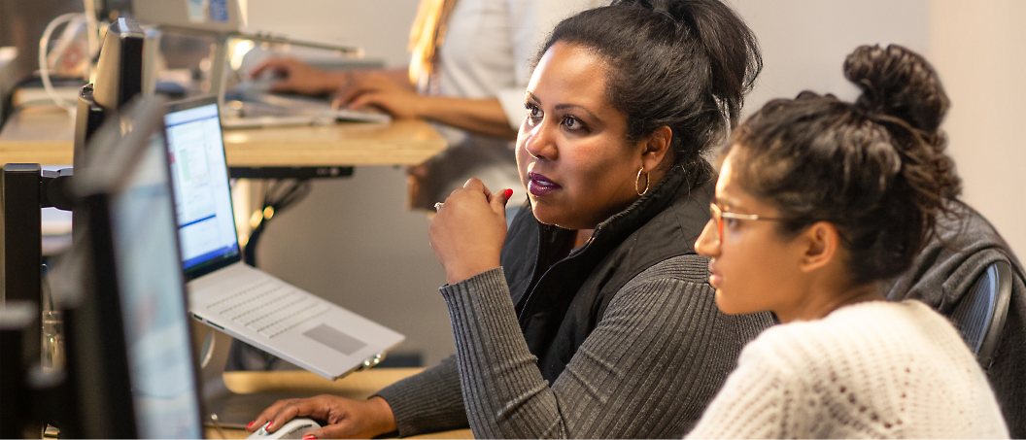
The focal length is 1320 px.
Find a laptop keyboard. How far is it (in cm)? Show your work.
Location: (269, 307)
Endpoints: (207, 306), (327, 308)
Size in pixels = sqrt((327 - 207)^2 + (308 - 306)^2) = 120 px
True size ≈ 14.5 cm
Distance = focal length * true size / size in pixels = 1320 * 14.5 / 120 = 159.5 cm
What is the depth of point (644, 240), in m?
1.34
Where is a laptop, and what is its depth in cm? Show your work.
Location: (240, 281)
Endpoints: (164, 117), (334, 378)
Size in pixels = sqrt((334 - 164)^2 + (378 - 117)^2) = 311 px
True size ≈ 38.0 cm
Distance = focal length * true size / size in pixels = 1320 * 38.0 / 311 = 161.3 cm
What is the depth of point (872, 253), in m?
1.07
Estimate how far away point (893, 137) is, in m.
1.06
